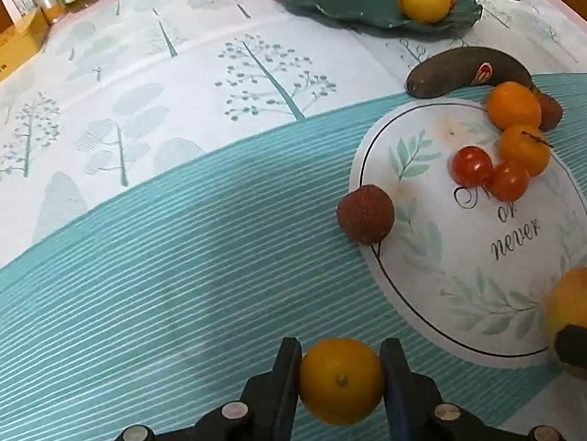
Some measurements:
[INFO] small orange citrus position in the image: 342,380
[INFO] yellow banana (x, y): Yellow banana not visible.
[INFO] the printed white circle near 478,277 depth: 7 inches.
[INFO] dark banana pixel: 466,73
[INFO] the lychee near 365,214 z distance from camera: 6 inches.
